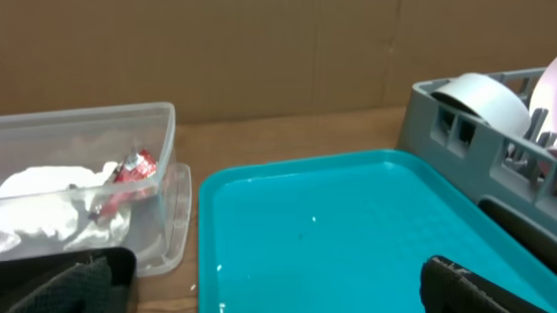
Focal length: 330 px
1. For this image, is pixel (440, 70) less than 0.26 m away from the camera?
No
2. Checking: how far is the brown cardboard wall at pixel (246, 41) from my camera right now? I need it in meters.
0.548 m
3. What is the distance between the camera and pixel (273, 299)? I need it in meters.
0.285 m
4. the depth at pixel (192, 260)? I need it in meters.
0.326 m
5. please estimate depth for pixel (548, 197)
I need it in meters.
0.309 m
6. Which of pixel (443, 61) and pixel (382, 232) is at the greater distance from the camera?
Pixel (443, 61)
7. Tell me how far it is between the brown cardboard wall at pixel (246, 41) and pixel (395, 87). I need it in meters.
0.302 m
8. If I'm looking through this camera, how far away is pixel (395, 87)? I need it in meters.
0.640 m
